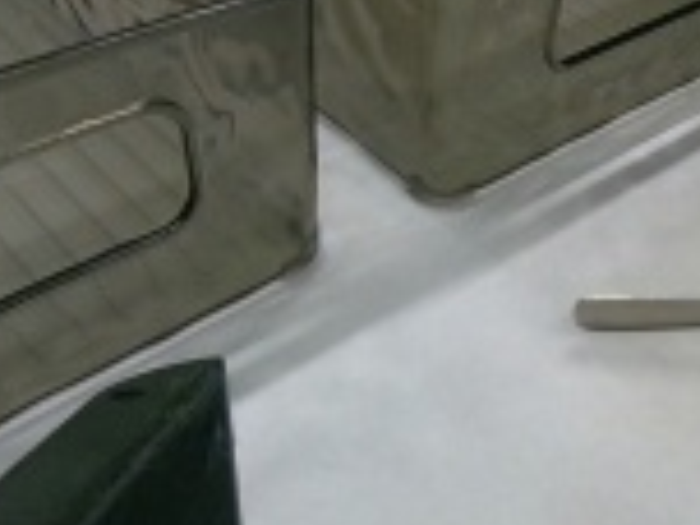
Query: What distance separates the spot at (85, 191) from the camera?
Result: 0.268 metres
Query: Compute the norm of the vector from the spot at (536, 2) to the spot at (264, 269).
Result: 0.090 metres
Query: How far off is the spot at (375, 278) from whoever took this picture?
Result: 0.250 metres
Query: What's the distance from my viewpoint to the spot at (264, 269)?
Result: 0.242 metres
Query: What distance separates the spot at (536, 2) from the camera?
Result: 0.239 metres
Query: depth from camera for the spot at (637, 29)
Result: 0.275 metres
